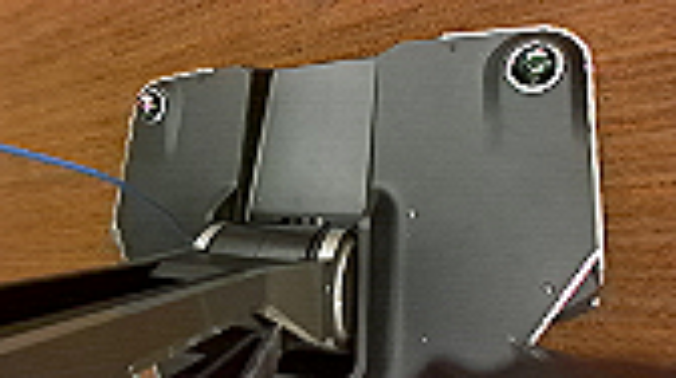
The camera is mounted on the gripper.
Looking at the spot at (283, 22) and the spot at (384, 299), what sits nearer the lens is the spot at (384, 299).
Seen from the camera, the spot at (593, 102) lies at a depth of 37.3cm.
In terms of distance to the camera, between the spot at (545, 58) and the spot at (299, 186) the larger belongs to the spot at (299, 186).
Seen from the camera, the spot at (295, 134) lies at a depth of 53.1cm.
